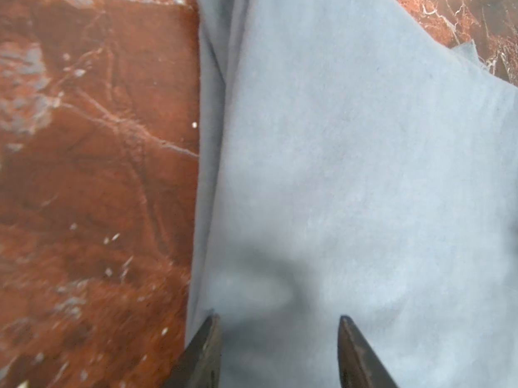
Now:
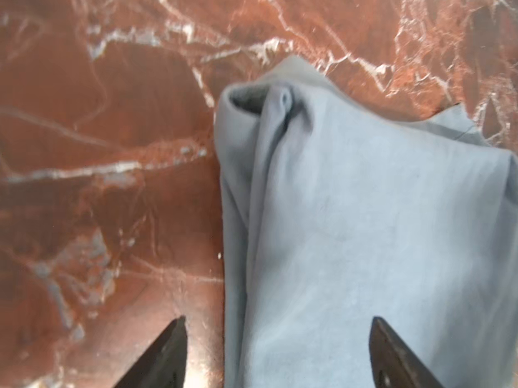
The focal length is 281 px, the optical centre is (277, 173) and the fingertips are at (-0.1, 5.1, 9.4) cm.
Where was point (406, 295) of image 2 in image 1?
[421, 212]
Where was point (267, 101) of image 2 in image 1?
out of view
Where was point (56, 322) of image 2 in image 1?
out of view
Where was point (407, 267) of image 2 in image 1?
[423, 178]
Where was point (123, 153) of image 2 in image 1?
out of view
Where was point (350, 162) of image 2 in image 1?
[352, 27]
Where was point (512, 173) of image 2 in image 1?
out of view
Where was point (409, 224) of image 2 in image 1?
[424, 129]
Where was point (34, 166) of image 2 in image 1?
out of view
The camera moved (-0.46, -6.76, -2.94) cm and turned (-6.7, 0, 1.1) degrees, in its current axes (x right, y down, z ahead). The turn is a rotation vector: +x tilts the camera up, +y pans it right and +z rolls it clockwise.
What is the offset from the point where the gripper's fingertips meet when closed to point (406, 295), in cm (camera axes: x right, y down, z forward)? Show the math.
Same point in image 1: (421, 212)
Lens distortion: small
Without the rotation = (421, 212) rotated by (6.7, 0, -1.1) degrees = (420, 176)
Shift in y = 176 - 295 = -119 px
Pixels from centre = 176 - 173 = 3 px
Depth = (focal length * move down - pixels from centre * move ahead) / shift = (281 * (-6.76) - 3 * (-2.94)) / (-119) = (-1899.56 - (-8.82)) / (-119) = -1890.74 / (-119) = 15.9 cm
Right of the camera ≈ 7.3 cm
Down from the camera ≈ 6.4 cm
Offset = (right, down, depth) - fingertips = (7.3, 6.4, 15.9) - (-0.1, 5.1, 9.4) = (7.4, 1.3, 6.5) cm
Between the fingers? no
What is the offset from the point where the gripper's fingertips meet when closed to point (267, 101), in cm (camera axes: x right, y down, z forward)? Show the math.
Same point in image 1: out of view, so can't triangulate
Depth ≈ 11.3 cm
Right of the camera ≈ -0.4 cm
Down from the camera ≈ -2.7 cm
Offset = (right, down, depth) - fingertips = (-0.4, -2.7, 11.3) - (-0.1, 5.1, 9.4) = (-0.3, -7.8, 1.9) cm
Between the fingers? no
